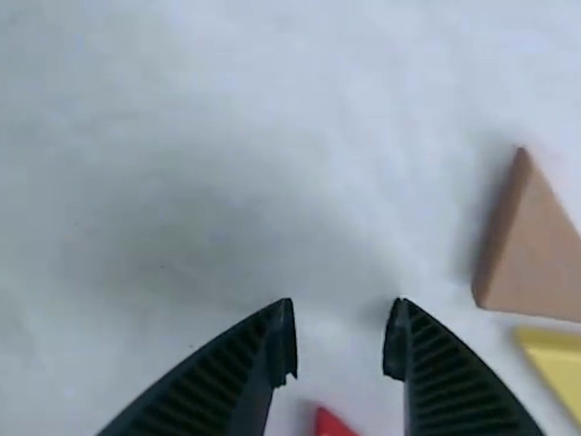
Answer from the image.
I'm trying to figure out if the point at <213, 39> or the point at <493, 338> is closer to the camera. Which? the point at <213, 39>
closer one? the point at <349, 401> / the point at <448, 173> the point at <448, 173>
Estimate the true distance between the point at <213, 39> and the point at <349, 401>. 9.2 cm
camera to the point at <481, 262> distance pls 11.0 cm
